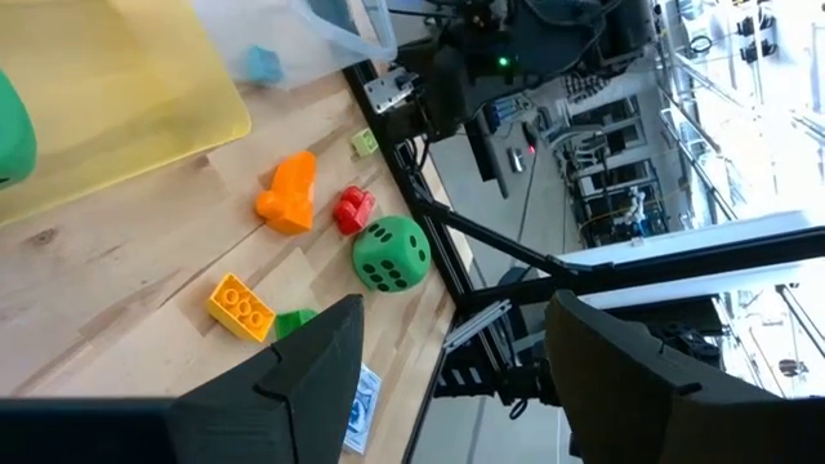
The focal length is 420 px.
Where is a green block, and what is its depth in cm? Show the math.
Pixel: (288, 317)
Edge pixels: (275, 329), (307, 308)
Size in the image = √((307 − 275)² + (329 − 308)²) = 38 px
Physical size ≈ 3.9 cm
Distance = focal length × physical size / size in the image = 420 × 3.9 / 38 = 43.1 cm
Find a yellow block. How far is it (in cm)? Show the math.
Pixel: (236, 307)
Edge pixels: (216, 289), (266, 334)
Size in the image = √((266 − 216)² + (334 − 289)²) = 67 px
Physical size ≈ 6.2 cm
Distance = focal length × physical size / size in the image = 420 × 6.2 / 67 = 38.9 cm
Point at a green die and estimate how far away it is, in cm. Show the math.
Pixel: (391, 249)
Edge pixels: (353, 253), (429, 253)
Size in the image = 429 − 353 = 76 px
Physical size ≈ 10.3 cm
Distance = focal length × physical size / size in the image = 420 × 10.3 / 76 = 56.9 cm
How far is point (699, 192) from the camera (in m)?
4.629
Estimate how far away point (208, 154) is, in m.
0.399
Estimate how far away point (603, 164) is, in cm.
496.1
